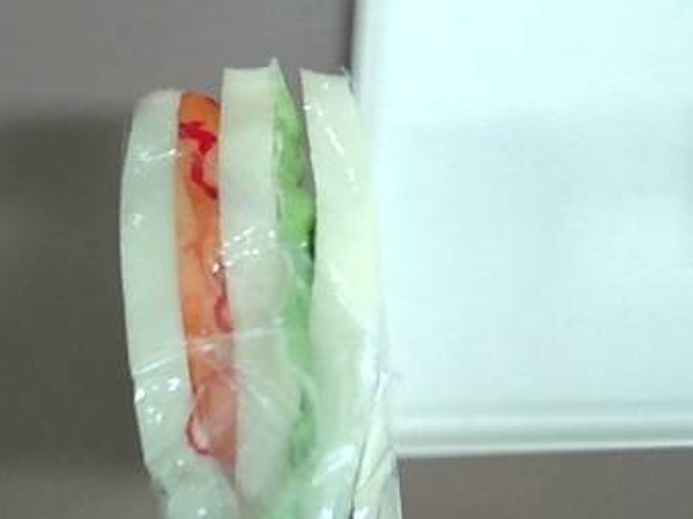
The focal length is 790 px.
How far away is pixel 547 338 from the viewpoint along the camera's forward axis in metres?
0.357

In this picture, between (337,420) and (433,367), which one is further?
(433,367)

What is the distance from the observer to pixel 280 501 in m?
0.120

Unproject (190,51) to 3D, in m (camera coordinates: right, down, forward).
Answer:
(-0.060, -0.081, 0.305)

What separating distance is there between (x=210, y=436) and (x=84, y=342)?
223 millimetres

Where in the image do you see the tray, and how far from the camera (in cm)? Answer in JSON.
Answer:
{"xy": [581, 383], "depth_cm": 36.7}

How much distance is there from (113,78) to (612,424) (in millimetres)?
271

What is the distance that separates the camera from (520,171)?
33.5 cm

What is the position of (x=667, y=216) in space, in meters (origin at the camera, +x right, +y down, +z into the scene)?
(0.145, -0.019, 0.350)

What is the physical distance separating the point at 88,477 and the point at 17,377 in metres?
0.053

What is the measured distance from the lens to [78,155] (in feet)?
1.014

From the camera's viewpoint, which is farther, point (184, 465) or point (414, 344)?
point (414, 344)

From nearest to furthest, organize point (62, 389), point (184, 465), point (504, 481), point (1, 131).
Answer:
point (184, 465)
point (1, 131)
point (62, 389)
point (504, 481)

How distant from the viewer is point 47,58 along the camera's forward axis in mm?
298

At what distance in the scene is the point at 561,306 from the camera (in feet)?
1.162

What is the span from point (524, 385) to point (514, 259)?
2.39 inches

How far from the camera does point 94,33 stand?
0.298 m

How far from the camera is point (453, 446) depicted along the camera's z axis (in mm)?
365

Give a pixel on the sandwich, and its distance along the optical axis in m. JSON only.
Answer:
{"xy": [259, 322], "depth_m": 0.127}
